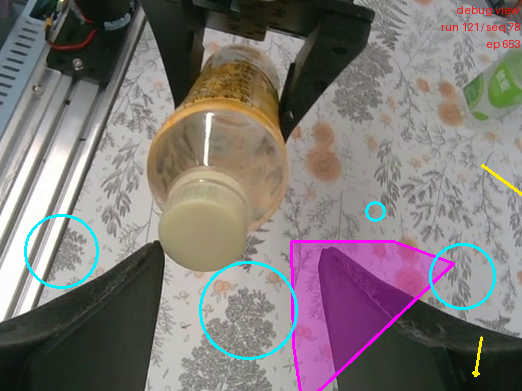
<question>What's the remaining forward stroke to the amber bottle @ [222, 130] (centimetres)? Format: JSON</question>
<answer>{"value_cm": 4.5}</answer>
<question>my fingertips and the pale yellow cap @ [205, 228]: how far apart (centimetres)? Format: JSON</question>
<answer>{"value_cm": 2.0}</answer>
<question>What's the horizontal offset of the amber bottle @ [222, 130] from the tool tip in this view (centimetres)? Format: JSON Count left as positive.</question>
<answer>{"left_cm": 0.7}</answer>
